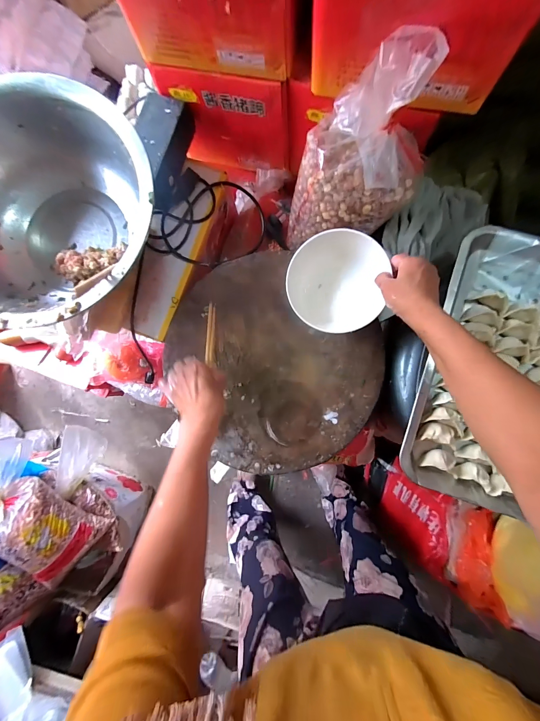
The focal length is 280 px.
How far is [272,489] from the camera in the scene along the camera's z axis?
3.697 feet

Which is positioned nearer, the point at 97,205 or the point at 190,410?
the point at 190,410

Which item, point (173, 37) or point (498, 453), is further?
point (173, 37)

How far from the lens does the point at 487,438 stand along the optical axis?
0.286m

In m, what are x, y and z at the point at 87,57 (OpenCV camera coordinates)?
(-0.651, -1.080, 1.015)

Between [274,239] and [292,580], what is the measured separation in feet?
2.315

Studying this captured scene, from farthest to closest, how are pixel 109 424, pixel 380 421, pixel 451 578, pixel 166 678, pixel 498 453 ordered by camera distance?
1. pixel 109 424
2. pixel 451 578
3. pixel 380 421
4. pixel 498 453
5. pixel 166 678

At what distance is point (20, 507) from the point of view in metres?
0.775

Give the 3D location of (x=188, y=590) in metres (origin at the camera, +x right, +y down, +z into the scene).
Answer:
(-0.079, 0.224, 0.277)

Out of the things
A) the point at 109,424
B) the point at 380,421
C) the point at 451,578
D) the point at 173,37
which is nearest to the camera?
the point at 173,37

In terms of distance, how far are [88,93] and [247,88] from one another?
0.719 ft

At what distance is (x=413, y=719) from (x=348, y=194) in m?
0.528

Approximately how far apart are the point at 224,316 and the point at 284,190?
0.331 metres

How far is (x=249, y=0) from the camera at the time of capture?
13.12 inches

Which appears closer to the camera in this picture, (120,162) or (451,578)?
(120,162)

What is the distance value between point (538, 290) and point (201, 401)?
530 millimetres

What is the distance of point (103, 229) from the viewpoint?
460 millimetres

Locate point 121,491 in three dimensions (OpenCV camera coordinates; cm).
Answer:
(-53.7, 47.0, 102.6)

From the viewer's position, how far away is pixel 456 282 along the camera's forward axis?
16.54 inches

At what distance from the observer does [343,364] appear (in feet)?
1.599

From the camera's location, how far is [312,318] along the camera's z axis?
486 mm

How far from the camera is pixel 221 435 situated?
0.503m

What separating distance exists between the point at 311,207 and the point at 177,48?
281mm
